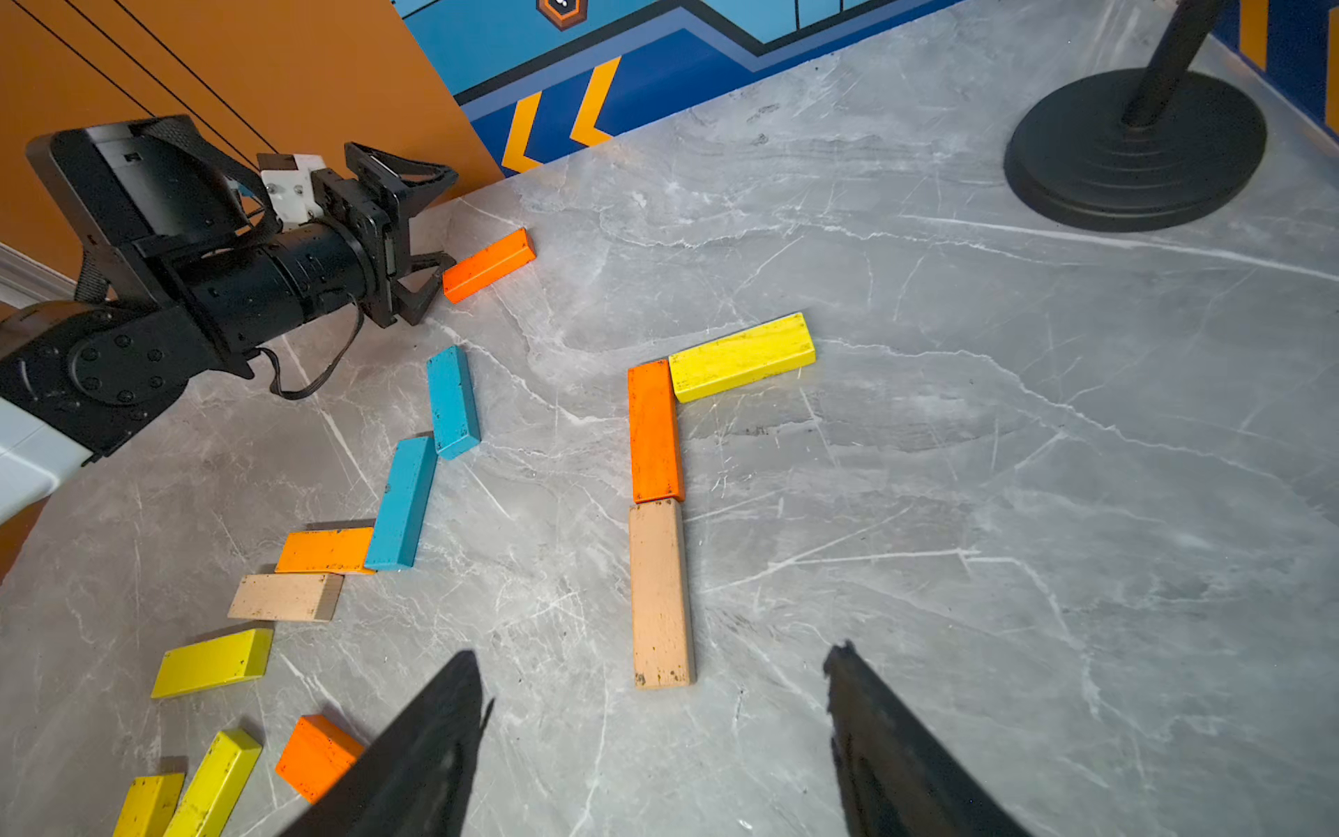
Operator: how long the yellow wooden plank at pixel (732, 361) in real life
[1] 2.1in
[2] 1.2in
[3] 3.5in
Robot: 3
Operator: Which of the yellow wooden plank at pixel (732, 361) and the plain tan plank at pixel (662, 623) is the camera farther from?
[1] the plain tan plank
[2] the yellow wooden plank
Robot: 2
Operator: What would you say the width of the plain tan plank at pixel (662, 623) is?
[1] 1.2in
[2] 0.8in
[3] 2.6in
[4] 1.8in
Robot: 1
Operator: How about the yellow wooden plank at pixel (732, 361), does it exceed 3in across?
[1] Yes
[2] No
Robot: 2
